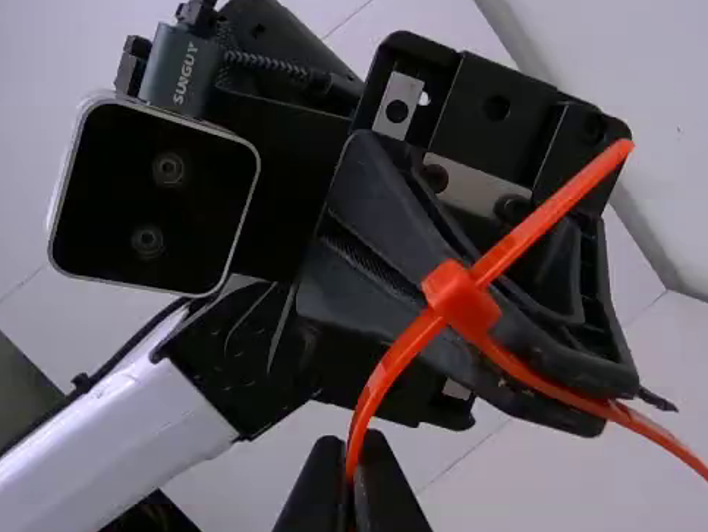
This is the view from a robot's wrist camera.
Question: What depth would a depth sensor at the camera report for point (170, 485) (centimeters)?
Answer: About 83.5 cm.

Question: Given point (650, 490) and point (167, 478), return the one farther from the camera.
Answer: Point (650, 490) is the farther one.

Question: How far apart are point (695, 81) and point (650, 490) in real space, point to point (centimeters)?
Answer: Roughly 43.4 cm.

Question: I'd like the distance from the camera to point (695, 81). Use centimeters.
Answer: Around 56.4 cm.

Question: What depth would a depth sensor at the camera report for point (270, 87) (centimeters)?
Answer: The depth is 20.2 cm.

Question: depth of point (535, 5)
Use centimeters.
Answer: Estimated at 69.9 cm.

